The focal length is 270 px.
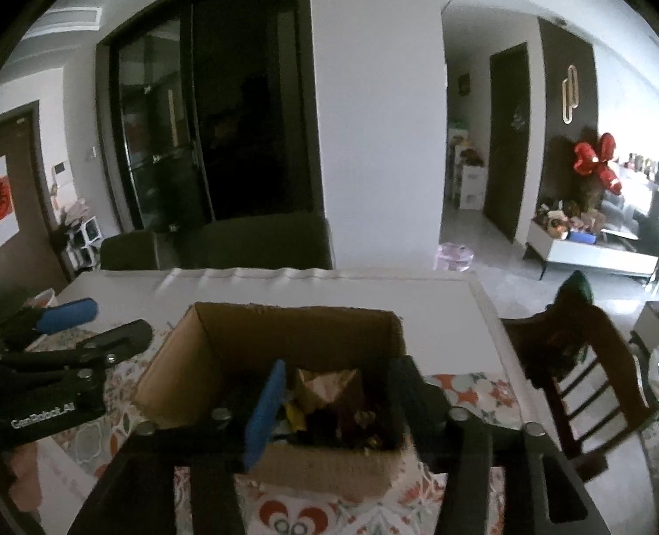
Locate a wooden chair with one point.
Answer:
(590,351)

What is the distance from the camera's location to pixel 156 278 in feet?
2.203

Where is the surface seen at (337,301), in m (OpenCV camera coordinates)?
(0.016, 0.065, 0.522)

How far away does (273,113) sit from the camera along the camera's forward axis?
1290 millimetres

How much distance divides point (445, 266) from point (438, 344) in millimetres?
1307

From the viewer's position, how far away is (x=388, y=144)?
114.2cm

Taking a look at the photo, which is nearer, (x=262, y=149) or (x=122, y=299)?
(x=122, y=299)

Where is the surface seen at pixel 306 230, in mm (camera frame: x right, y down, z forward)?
(-57, -91, 653)

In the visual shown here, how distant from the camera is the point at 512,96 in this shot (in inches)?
74.61

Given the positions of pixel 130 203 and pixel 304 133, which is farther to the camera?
pixel 130 203

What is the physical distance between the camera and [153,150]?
138.3 centimetres

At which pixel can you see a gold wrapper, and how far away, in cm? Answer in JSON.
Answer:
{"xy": [327, 386], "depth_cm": 28.6}

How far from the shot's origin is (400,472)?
0.757 ft

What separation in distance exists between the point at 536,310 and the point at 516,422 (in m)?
1.650

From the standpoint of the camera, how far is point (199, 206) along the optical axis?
1550 millimetres

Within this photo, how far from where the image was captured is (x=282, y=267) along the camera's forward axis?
669 mm

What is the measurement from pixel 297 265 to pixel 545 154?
7.464 feet

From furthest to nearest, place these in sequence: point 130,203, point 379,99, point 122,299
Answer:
point 130,203, point 379,99, point 122,299

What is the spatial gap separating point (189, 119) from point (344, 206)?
105.8 centimetres
